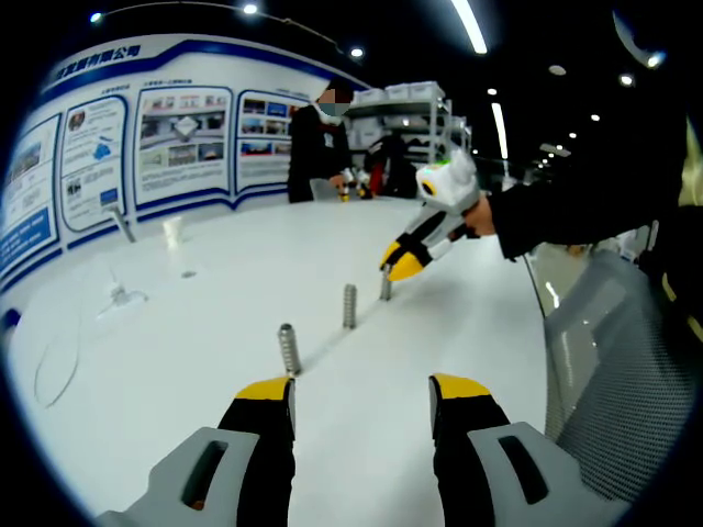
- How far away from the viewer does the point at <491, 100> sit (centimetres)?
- roughly 295 cm
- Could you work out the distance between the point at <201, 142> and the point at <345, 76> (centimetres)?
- roughly 222 cm
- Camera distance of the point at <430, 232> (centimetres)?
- roughly 33 cm
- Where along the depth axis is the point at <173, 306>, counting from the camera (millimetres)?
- roughly 282 mm
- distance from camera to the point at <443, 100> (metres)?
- roughly 2.09 m
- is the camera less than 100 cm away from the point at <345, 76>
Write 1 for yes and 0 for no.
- 0
